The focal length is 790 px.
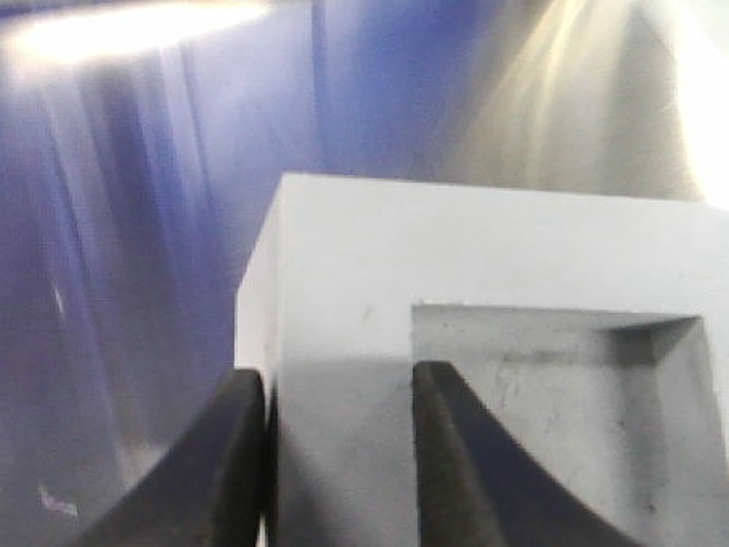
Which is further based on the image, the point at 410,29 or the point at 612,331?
the point at 410,29

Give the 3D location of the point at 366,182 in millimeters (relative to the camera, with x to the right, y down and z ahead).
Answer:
(0, -14, 125)

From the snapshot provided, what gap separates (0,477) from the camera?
0.261 meters

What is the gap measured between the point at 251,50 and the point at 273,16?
0.030 metres

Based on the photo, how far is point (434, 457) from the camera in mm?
101

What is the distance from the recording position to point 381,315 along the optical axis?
0.115 metres

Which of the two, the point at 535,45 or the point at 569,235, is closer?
the point at 569,235

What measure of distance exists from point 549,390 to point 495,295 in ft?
0.098

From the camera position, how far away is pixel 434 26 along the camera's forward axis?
0.444m

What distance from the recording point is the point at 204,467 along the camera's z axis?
88 millimetres

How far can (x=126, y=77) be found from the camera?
35.9 centimetres

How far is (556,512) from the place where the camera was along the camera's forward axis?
0.267 ft

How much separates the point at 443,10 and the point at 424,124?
9.4cm

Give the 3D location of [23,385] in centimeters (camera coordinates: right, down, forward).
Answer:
(-11.8, 3.9, 27.6)

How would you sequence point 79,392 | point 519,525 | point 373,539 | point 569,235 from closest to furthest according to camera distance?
point 519,525 → point 373,539 → point 569,235 → point 79,392

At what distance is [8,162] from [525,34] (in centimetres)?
29.5

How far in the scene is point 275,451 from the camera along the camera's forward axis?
0.362 feet

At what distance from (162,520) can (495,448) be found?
3.8 centimetres

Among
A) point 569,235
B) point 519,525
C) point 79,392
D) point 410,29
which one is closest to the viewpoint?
point 519,525

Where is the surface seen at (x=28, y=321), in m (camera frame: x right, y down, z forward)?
(-0.122, 0.017, 0.288)

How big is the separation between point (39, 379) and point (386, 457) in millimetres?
203

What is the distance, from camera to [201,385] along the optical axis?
299 millimetres

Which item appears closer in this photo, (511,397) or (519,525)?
(519,525)
